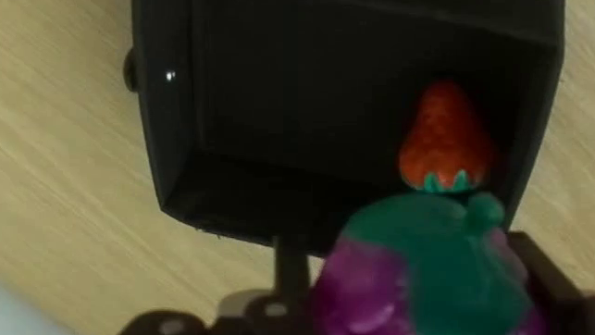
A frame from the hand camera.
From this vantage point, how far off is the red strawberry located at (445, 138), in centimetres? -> I'd estimate 32.1 centimetres.
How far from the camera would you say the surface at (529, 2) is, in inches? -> The surface at (529, 2) sits about 10.1 inches away.
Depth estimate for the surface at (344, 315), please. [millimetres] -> Estimated at 137 millimetres.
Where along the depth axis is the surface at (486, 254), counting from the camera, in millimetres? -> Estimated at 142 millimetres.
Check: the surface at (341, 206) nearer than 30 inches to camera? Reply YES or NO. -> YES
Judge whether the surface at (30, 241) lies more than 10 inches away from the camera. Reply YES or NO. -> YES
